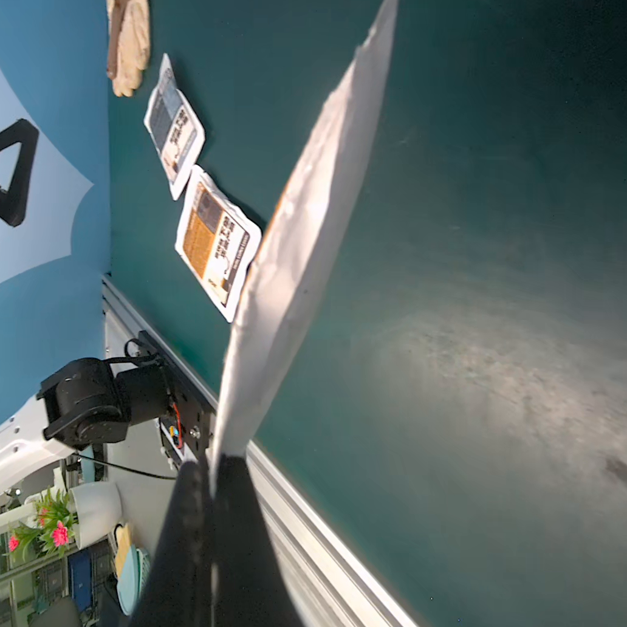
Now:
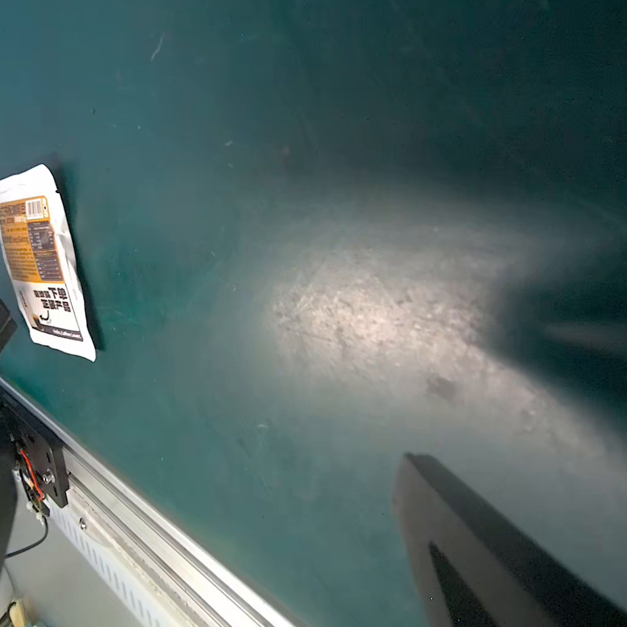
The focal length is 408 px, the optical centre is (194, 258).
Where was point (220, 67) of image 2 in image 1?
[463, 170]
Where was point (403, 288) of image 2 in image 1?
[600, 383]
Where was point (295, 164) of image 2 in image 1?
[517, 262]
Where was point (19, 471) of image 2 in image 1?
[162, 419]
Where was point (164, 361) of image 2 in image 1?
[340, 375]
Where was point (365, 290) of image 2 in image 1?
[562, 374]
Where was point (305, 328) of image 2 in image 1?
[493, 387]
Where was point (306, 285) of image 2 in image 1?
[503, 354]
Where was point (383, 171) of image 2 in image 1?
[602, 289]
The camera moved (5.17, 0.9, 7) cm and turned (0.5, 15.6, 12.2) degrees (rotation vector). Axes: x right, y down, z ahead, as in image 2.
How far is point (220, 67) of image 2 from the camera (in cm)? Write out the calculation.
In image 1: (463, 170)
Lens distortion: small, but non-square pixels can throw off triangulation
Estimated depth: about 15.4 cm
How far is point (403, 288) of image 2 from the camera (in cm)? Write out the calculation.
In image 1: (600, 383)
Lens distortion: small, but non-square pixels can throw off triangulation
Estimated depth: about 12.8 cm
